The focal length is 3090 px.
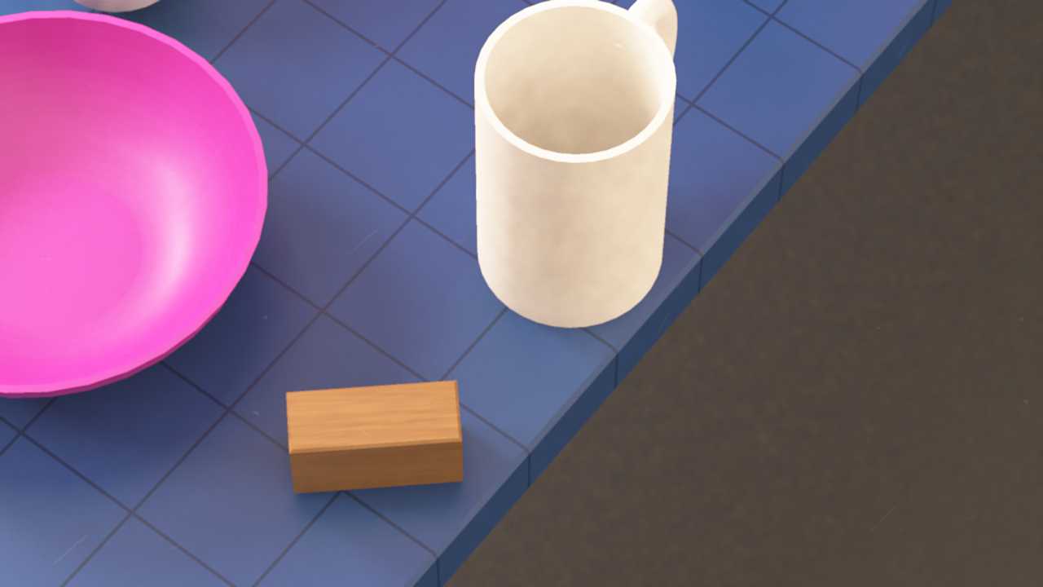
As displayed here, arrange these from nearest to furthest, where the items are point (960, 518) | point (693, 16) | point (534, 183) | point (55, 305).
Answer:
point (534, 183) < point (55, 305) < point (693, 16) < point (960, 518)

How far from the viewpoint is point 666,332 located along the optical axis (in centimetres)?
186.9

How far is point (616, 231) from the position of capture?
109.9 cm

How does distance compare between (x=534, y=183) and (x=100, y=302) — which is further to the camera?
(x=100, y=302)

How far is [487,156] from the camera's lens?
1.084m

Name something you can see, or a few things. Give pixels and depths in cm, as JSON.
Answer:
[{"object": "block", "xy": [375, 436], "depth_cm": 108.7}]

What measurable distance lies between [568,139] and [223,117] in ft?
0.424

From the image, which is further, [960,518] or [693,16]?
[960,518]

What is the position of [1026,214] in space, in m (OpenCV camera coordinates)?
(0.312, -0.049, 1.915)

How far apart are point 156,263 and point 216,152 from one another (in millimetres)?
48

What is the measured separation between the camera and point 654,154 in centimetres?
107.6

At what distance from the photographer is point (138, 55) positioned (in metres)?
1.171

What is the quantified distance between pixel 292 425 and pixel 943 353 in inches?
33.15

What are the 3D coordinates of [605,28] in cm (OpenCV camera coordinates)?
(3.0, -9.4, 109.9)

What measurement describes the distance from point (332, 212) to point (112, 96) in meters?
0.095

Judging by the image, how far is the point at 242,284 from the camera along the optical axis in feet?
3.798

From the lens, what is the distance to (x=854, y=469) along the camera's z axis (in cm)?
182.0

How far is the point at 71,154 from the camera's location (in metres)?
1.182
